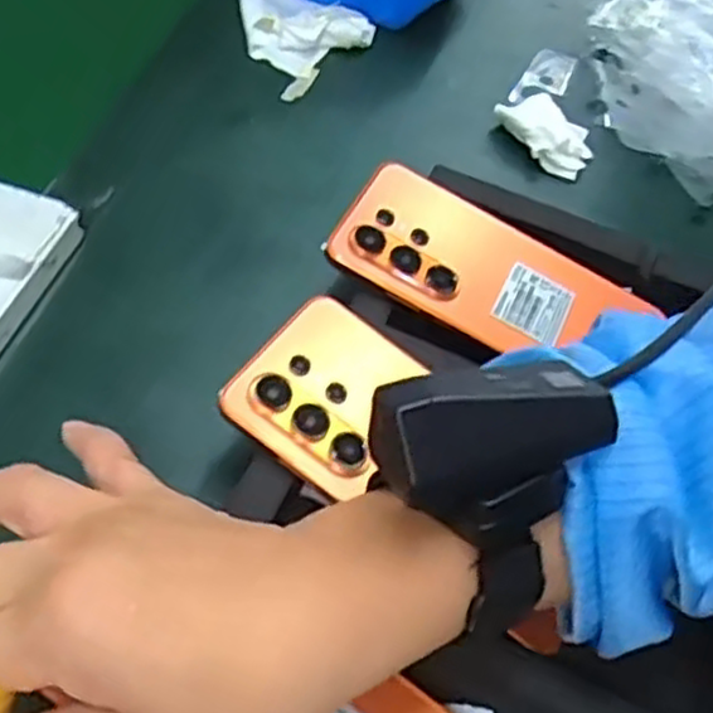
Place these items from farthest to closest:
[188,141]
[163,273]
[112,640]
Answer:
[188,141] → [163,273] → [112,640]

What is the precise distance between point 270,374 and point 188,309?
102 mm

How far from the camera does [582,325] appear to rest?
43.4 centimetres

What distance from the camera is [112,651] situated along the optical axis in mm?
233

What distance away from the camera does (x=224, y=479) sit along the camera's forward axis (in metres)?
0.41

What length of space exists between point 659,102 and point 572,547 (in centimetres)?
41.5

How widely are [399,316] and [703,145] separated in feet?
0.86

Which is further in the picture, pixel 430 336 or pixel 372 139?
pixel 372 139

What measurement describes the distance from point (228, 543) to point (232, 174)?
27.5 cm

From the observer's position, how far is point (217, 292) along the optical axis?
1.501ft

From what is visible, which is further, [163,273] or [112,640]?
[163,273]

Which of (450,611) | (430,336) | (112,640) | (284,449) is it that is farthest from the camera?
(430,336)

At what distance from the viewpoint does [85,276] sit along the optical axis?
17.54 inches

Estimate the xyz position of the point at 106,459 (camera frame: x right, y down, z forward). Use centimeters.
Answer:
(-8.8, 3.6, 31.3)

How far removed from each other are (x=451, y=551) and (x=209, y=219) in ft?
0.89

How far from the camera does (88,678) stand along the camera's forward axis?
0.773 feet

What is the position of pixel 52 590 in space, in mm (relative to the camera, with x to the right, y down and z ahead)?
(-81, 62, 238)

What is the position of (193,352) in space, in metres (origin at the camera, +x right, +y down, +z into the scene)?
(-0.082, -0.003, 0.442)

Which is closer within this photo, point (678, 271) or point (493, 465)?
point (493, 465)

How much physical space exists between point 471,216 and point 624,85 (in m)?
0.22

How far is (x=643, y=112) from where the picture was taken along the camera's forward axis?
582mm

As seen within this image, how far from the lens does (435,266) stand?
1.389 ft

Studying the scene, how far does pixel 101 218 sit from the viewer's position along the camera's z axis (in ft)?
1.52
